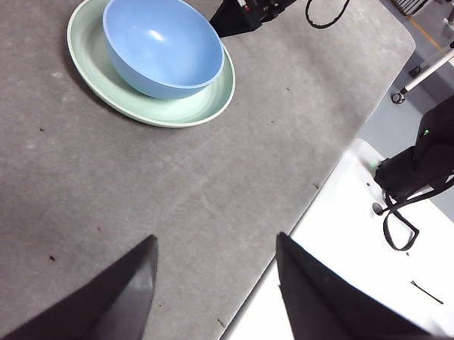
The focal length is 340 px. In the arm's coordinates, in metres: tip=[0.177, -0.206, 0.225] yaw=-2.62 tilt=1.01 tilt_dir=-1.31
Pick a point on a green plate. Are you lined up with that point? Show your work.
Green plate: at (197, 108)
Going straight down, the gripper lands at: (124, 329)
Offset right in the picture ~ 0.047 m
Offset up in the picture ~ 0.247 m
Picture right, in the arm's axes = (cos(yaw), sin(yaw)) = (cos(-2.62), sin(-2.62)) = (-0.867, -0.498)
Picture up, in the arm's axes = (-sin(yaw), cos(yaw)) = (0.498, -0.867)
Move = offset right * picture right + offset up * picture up = 0.047 * (-0.867, -0.498) + 0.247 * (0.498, -0.867) = (0.082, -0.238) m
New position = tip + move = (0.177, -0.206) + (0.082, -0.238) = (0.259, -0.444) m
Length of the move = sqrt(0.082**2 + (-0.238)**2) = 0.252 m
Lined up (within 0.02 m)? 0.252 >= 0.02, so no
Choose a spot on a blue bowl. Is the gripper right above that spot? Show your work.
Blue bowl: at (163, 45)
Going straight down, the gripper lands at: (124, 329)
Offset right in the picture ~ -0.005 m (as if seen from straight overhead; perspective puts the point's pixel right of the landing spot)
Offset up in the picture ~ 0.329 m
Picture right, in the arm's axes = (cos(yaw), sin(yaw)) = (cos(-2.62), sin(-2.62)) = (-0.867, -0.498)
Picture up, in the arm's axes = (-sin(yaw), cos(yaw)) = (0.498, -0.867)
Move = offset right * picture right + offset up * picture up = -0.005 * (-0.867, -0.498) + 0.329 * (0.498, -0.867) = (0.168, -0.283) m
New position = tip + move = (0.177, -0.206) + (0.168, -0.283) = (0.345, -0.489) m
Length of the move = sqrt(0.168**2 + (-0.283)**2) = 0.329 m
Lined up (within 0.02 m)? 0.329 >= 0.02, so no
